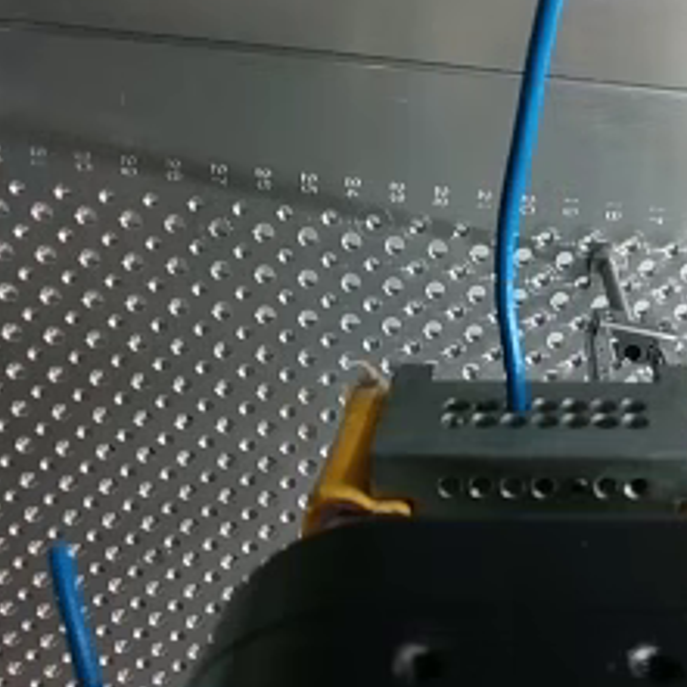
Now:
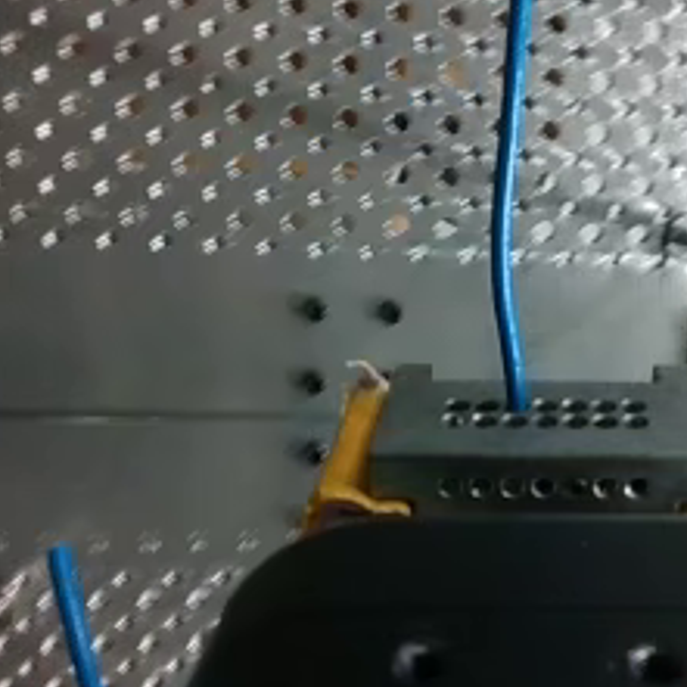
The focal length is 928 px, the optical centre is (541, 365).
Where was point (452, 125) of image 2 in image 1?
out of view
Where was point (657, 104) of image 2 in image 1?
out of view
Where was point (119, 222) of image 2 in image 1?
out of view
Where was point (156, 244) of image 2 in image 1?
out of view
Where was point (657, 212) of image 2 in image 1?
out of view
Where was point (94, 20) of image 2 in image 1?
out of view
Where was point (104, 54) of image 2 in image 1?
out of view
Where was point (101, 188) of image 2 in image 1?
out of view
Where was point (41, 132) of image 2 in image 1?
out of view
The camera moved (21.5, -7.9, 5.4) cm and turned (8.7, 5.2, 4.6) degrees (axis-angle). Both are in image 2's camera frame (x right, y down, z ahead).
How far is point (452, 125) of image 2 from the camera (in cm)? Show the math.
In image 1: out of view, so can't triangulate
Depth by eye ≈ 37.3 cm
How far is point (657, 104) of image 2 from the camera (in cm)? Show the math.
In image 1: out of view, so can't triangulate
Depth by eye ≈ 37.7 cm
